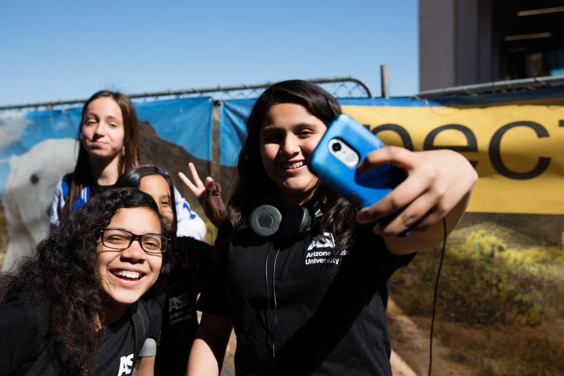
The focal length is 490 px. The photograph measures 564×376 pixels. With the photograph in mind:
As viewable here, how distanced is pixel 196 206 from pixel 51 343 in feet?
9.56

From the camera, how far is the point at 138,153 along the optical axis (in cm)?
337

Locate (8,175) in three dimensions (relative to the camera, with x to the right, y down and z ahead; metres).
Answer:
(-3.11, -0.14, 5.61)

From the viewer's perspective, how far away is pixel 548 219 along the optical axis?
3500 mm

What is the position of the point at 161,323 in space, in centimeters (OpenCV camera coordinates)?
(-56, 63, 230)

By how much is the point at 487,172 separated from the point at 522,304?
0.98m

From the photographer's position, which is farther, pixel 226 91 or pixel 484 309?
pixel 226 91

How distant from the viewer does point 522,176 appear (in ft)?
11.5

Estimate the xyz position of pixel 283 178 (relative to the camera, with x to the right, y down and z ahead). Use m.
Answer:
(0.01, -0.03, 1.70)

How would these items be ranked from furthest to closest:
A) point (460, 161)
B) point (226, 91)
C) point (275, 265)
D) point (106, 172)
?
point (226, 91) → point (106, 172) → point (275, 265) → point (460, 161)

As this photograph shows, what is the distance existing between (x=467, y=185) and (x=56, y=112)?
16.8 ft

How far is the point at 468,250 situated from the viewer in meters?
3.70

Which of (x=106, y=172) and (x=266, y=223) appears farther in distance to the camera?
(x=106, y=172)

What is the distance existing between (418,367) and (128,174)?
105 inches

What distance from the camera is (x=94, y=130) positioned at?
3.18 metres

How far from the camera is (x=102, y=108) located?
3209 mm

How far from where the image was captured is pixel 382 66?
13.6 ft

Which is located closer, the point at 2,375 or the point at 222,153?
the point at 2,375

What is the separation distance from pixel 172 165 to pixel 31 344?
3.07 m

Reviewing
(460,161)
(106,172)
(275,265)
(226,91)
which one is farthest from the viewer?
(226,91)

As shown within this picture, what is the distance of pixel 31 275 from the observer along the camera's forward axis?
6.56ft

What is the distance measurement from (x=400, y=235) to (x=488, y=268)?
116 inches

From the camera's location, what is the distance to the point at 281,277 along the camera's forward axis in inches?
63.0
